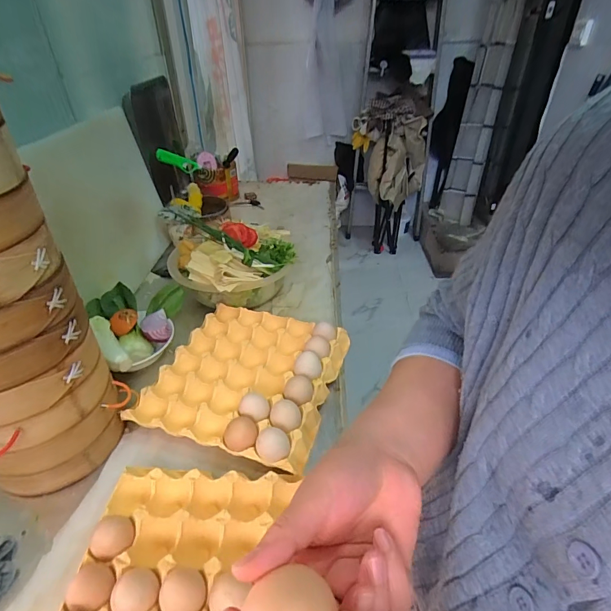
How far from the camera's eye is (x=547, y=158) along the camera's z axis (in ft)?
0.745

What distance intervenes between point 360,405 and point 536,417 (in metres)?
1.319

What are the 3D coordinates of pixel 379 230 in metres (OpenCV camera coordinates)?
(0.414, -0.423, 2.208)

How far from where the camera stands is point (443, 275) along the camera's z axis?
2.060 m

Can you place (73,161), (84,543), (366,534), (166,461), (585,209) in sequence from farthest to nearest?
(73,161) > (166,461) > (84,543) > (366,534) > (585,209)

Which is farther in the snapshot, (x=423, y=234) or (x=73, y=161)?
(x=423, y=234)

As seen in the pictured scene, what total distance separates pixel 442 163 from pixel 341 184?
56.8 centimetres

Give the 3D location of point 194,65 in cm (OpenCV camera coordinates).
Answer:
(-37.7, -81.9, 133.7)

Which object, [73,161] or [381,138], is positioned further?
[381,138]

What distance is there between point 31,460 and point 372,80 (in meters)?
1.936

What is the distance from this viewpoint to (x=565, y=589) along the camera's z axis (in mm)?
189

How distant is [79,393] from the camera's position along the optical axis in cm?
47.9

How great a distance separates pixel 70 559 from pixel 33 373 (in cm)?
21.9

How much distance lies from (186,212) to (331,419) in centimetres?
67.4

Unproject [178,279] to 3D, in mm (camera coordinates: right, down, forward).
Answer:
(-251, -52, 775)

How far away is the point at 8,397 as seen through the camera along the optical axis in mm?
420

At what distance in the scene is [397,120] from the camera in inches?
75.26

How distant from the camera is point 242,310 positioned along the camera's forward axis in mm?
746

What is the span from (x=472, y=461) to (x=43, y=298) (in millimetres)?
424

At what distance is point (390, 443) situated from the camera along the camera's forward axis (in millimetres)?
264

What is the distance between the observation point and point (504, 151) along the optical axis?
6.122 feet

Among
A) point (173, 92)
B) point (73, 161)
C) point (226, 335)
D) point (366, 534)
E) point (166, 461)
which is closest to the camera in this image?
point (366, 534)

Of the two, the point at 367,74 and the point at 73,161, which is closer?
the point at 73,161
